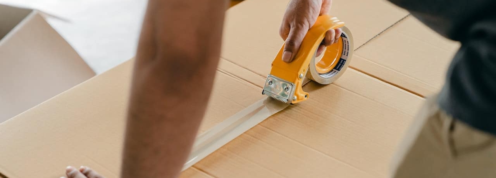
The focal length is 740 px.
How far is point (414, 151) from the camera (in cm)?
80.0
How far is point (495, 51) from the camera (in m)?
0.746
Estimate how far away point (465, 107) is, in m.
0.759
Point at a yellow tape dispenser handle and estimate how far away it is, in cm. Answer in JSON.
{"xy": [308, 63], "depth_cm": 119.5}
